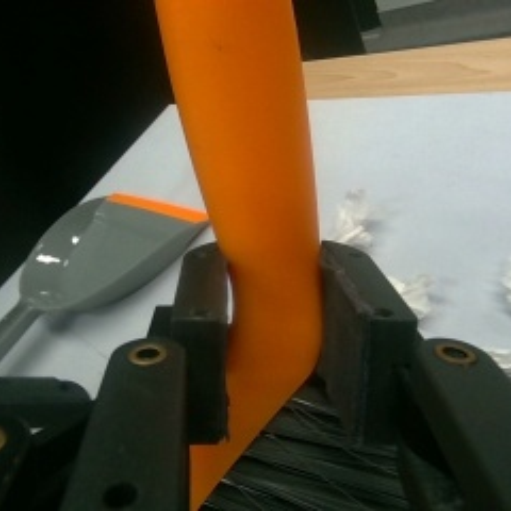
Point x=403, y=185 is 0 cm above the table.
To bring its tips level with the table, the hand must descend 14 cm.
